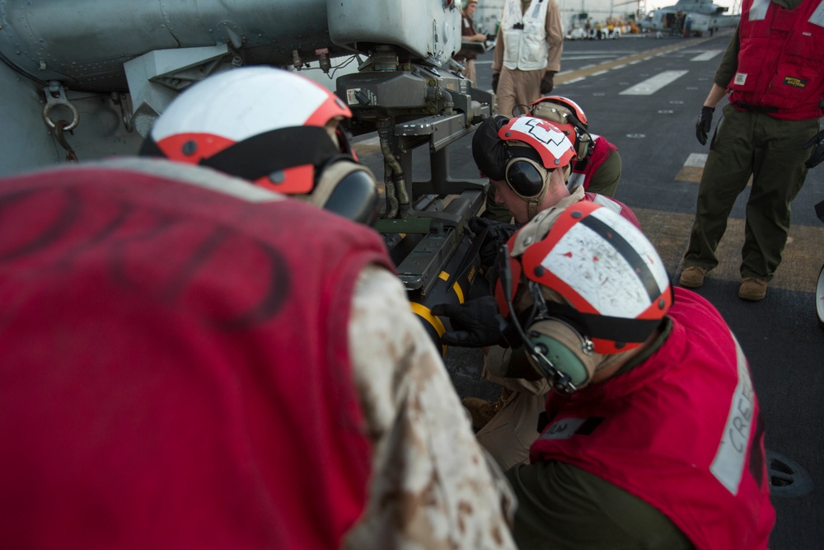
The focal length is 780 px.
The black glove at (471, 322) is at a depth of 151 cm.
In the depth comparison of the helmet ear cup at (347, 190) and the dark headset at (539, 342), the closer one is the helmet ear cup.
The white and red cranial helmet at (269, 138) has a depth from the camera of 88 cm.
As for the black headband on helmet at (266, 152) and the surface at (234, 417), the farther away is the black headband on helmet at (266, 152).
From where the picture was taken, the surface at (584, 463) is about 113 cm away.
Of the pair the surface at (163, 7) and the surface at (133, 199), the one farther out is the surface at (163, 7).
The Euclidean distance from the white and red cranial helmet at (269, 138) to the surface at (584, 463) measures 64 cm.
